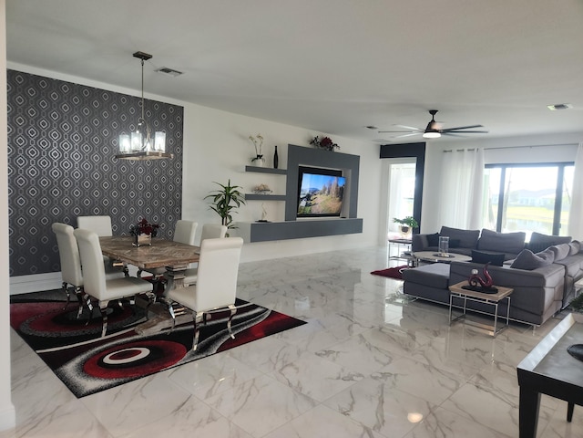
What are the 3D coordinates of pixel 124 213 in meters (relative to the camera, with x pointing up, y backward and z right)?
(0.07, -5.65, -2.45)

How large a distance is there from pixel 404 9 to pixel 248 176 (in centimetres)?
482

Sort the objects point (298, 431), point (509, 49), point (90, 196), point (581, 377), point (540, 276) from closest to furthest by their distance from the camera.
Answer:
point (581, 377)
point (298, 431)
point (509, 49)
point (540, 276)
point (90, 196)

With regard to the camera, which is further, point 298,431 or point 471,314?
point 471,314

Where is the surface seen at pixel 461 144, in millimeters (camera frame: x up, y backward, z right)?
(1750, -9102, 4004)

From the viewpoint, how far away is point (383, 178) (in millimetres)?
10539

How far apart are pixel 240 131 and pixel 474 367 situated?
5.38 m

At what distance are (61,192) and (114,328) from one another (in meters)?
2.26

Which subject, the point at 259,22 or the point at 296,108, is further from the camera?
the point at 296,108

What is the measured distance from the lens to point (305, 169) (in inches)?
327

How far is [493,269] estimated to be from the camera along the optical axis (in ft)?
14.6

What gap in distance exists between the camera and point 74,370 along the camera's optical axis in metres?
2.96

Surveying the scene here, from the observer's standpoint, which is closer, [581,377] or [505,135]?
[581,377]

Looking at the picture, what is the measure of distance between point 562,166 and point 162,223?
7806 mm

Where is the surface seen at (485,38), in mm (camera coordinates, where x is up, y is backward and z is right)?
(1529, -3283, 1653)

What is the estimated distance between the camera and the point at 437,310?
16.0 feet

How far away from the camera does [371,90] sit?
5.08 meters

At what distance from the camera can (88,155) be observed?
5262mm

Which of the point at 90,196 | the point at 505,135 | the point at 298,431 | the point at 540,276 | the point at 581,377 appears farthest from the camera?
the point at 505,135

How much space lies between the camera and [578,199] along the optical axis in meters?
7.48

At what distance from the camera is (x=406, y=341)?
12.4 ft

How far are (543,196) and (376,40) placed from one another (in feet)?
21.8

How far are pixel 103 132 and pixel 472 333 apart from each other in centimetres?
530
